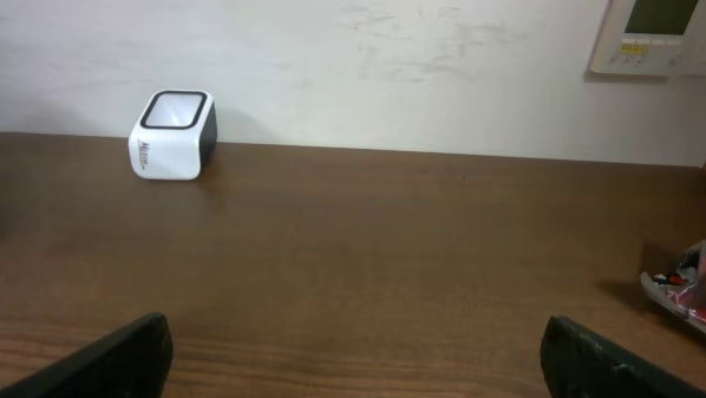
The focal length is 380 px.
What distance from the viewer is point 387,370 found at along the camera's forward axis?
0.912 ft

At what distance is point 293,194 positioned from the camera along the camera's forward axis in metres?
0.491

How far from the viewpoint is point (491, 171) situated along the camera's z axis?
0.569 m

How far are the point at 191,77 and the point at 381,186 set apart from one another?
33.9 cm

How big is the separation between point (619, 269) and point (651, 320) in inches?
2.62

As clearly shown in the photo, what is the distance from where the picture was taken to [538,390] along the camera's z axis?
269 mm

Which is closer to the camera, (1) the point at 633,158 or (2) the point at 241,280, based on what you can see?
(2) the point at 241,280

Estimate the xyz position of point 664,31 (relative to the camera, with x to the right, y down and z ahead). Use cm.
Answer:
(42.6, -22.9, 51.4)

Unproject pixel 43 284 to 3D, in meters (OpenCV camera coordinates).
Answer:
(-0.275, 0.076, 0.339)

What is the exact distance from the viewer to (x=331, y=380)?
269 mm

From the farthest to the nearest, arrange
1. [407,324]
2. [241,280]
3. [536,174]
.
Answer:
[536,174], [241,280], [407,324]

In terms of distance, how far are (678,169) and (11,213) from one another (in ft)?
3.037

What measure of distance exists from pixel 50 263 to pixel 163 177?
17.4cm

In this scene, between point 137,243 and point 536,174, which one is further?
point 536,174

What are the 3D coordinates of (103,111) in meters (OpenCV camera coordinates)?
(-0.405, -0.142, 0.617)

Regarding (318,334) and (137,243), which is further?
(137,243)

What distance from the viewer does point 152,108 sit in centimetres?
52.7

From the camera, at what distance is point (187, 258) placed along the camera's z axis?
0.376 m

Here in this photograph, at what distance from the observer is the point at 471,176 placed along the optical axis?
555 millimetres

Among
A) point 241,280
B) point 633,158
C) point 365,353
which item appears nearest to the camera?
point 365,353

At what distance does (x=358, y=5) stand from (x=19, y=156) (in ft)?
1.768

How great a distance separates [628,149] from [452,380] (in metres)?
0.546

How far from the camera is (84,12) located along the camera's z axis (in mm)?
543
